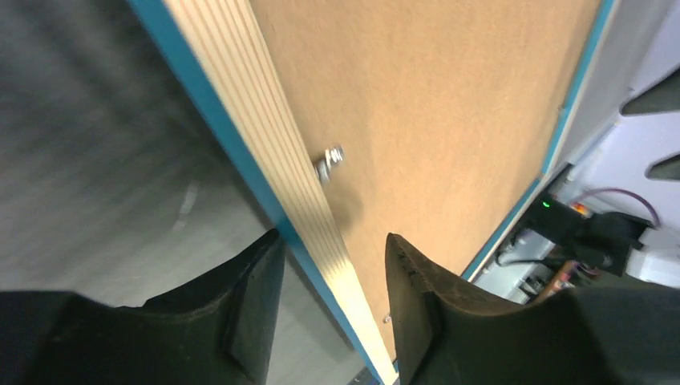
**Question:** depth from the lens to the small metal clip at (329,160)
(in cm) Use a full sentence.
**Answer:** The estimated depth of the small metal clip at (329,160) from the camera is 15.5 cm.

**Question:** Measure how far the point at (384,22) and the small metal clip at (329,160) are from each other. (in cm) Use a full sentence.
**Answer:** The distance separating the point at (384,22) and the small metal clip at (329,160) is roughly 6.2 cm.

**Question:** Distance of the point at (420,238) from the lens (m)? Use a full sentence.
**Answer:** Looking through the camera, the point at (420,238) is about 0.285 m away.

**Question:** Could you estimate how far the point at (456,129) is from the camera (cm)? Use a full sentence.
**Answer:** The camera is separated from the point at (456,129) by 23.5 cm.

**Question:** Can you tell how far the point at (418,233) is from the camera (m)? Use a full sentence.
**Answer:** Relative to the camera, the point at (418,233) sits at a depth of 0.275 m.

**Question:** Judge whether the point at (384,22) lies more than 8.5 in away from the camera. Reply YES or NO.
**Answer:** NO

